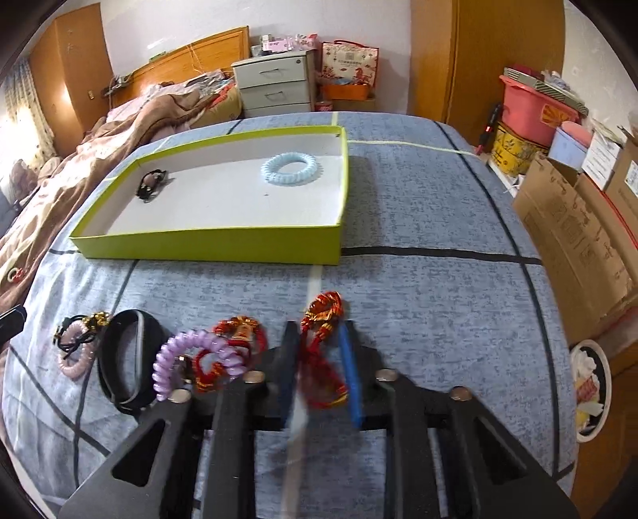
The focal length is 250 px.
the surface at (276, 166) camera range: 22 cm
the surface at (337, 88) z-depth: 119 cm
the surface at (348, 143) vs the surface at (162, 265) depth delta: 9 cm
